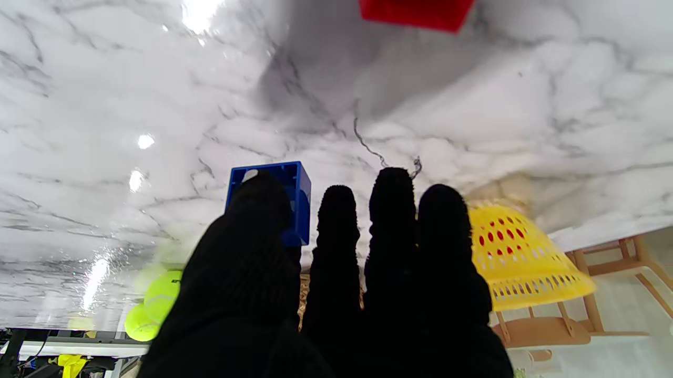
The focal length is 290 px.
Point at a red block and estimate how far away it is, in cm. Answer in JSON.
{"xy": [435, 16], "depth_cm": 8.7}
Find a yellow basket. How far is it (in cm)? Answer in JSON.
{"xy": [529, 272], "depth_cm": 18.8}
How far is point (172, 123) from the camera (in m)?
0.15
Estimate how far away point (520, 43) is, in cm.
11.9
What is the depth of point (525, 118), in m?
0.16
